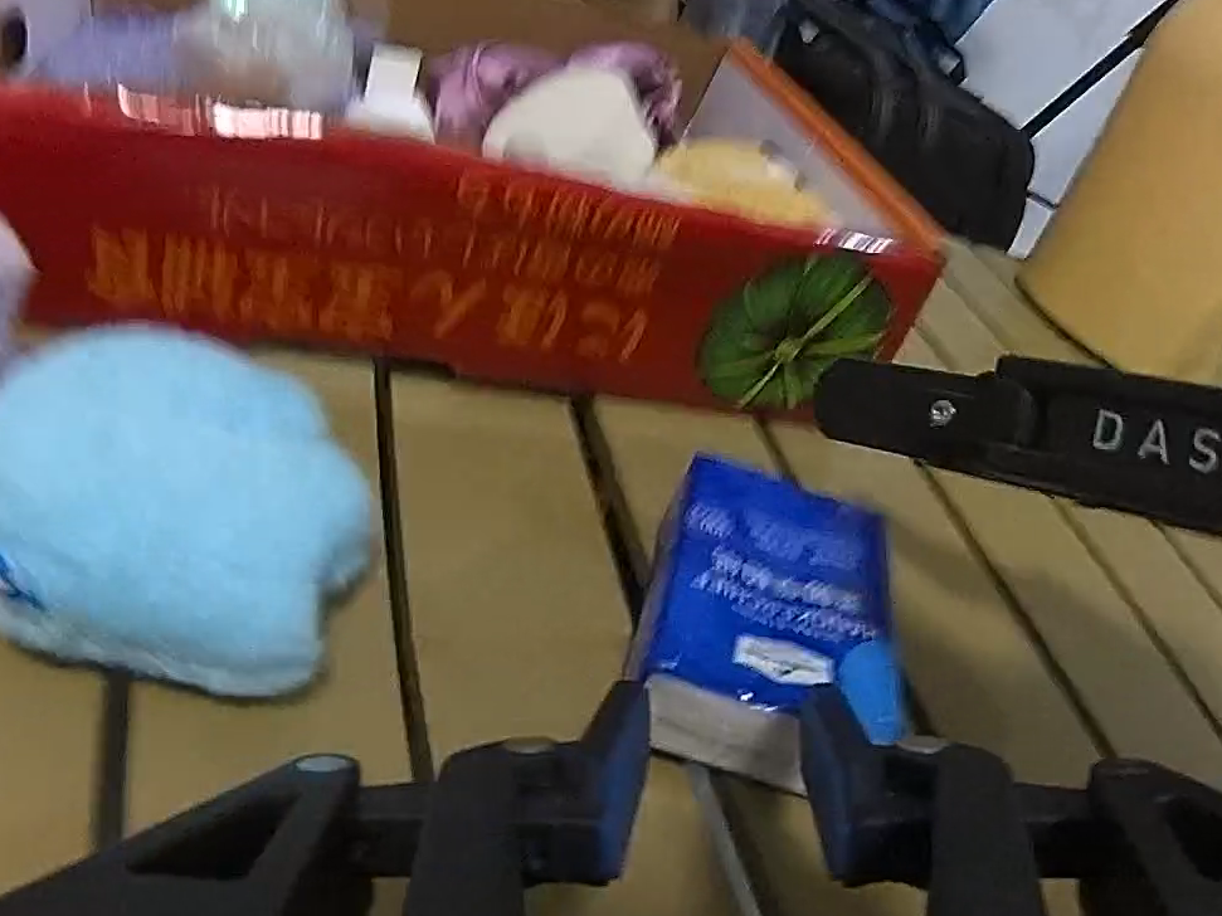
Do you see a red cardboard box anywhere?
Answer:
yes
